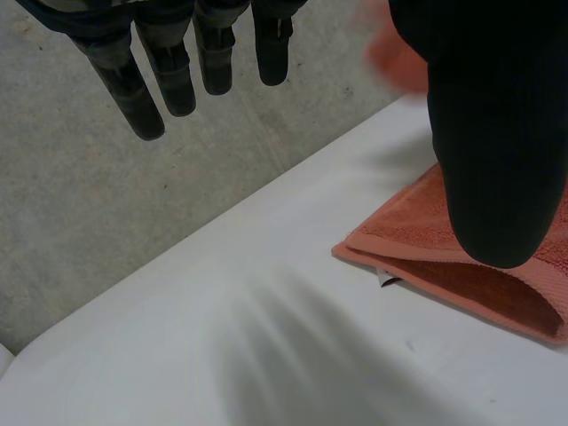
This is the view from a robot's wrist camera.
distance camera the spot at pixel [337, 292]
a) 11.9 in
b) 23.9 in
a

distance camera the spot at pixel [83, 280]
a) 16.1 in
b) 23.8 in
b

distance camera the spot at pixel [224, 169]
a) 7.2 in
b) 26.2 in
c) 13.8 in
b

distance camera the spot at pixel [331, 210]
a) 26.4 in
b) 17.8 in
b

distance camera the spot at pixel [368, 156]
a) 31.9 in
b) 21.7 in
b

